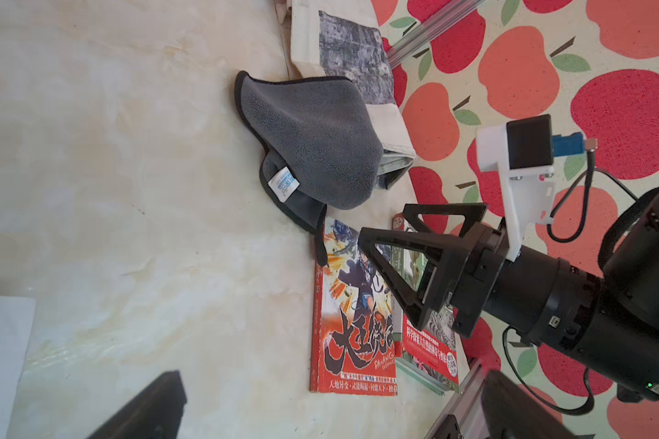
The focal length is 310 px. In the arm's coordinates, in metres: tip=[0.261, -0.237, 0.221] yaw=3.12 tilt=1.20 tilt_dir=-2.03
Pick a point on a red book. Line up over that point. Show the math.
Red book: pixel (356, 349)
Where the gripper would land: (112, 395)
Error right in the picture ~ 0.250 m
Error up in the picture ~ 0.052 m
Picture right, in the arm's axes = (cos(yaw), sin(yaw)) = (cos(3.12), sin(3.12)) = (-1.000, 0.022)
Picture up, in the arm's axes = (-sin(yaw), cos(yaw)) = (-0.022, -1.000)
Move = error right * picture right + error up * picture up = 0.250 * (-1.000, 0.022) + 0.052 * (-0.022, -1.000) = (-0.251, -0.046) m
Target = tip + move = (0.261, -0.237) + (-0.251, -0.046) = (0.010, -0.283) m
Distance to move = sqrt((-0.251)**2 + (-0.046)**2) = 0.255 m
Already lined up (within 0.02 m)? 0.255 >= 0.02, so no
